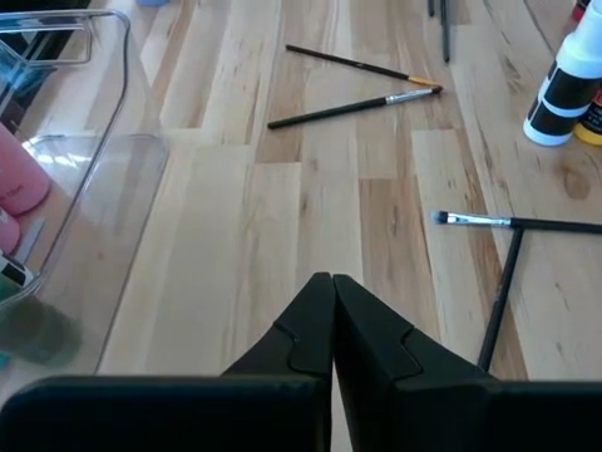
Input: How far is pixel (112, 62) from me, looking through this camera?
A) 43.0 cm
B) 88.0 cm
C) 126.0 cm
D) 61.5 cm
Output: A) 43.0 cm
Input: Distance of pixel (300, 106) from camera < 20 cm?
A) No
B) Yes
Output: A) No
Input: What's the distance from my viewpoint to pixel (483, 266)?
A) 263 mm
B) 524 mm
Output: A) 263 mm
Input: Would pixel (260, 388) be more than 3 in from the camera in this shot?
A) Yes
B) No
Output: B) No
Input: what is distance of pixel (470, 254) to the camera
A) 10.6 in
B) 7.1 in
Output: A) 10.6 in
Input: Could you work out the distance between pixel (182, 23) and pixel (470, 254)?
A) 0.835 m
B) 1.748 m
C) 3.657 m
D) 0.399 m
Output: D) 0.399 m
